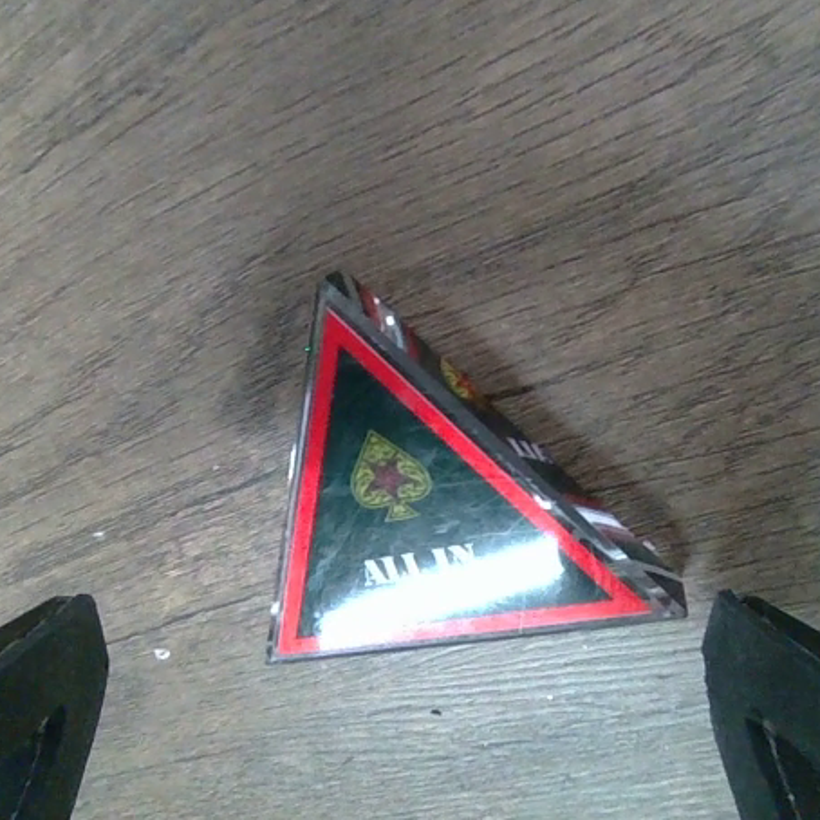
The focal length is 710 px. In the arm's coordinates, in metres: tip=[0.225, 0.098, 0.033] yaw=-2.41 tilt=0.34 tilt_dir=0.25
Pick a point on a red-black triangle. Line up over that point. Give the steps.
Red-black triangle: pixel (421, 544)
Where the gripper would land: (422, 603)
Gap right in the picture: about 0.000 m
Gap up in the picture: about 0.009 m
Picture right, in the arm's axes = (cos(yaw), sin(yaw)) = (cos(-2.41), sin(-2.41)) = (-0.744, -0.668)
Picture up, in the arm's axes = (-sin(yaw), cos(yaw)) = (0.668, -0.744)
Move = gap right * picture right + gap up * picture up = 0.000 * (-0.744, -0.668) + 0.009 * (0.668, -0.744) = (0.006, -0.007) m
New position = tip + move = (0.225, 0.098) + (0.006, -0.007) = (0.231, 0.091) m
Length of the move = sqrt(0.006^2 + (-0.007)^2) = 0.009 m
Lined up to begin with (within 0.02 m)? 0.009 < 0.02, so yes
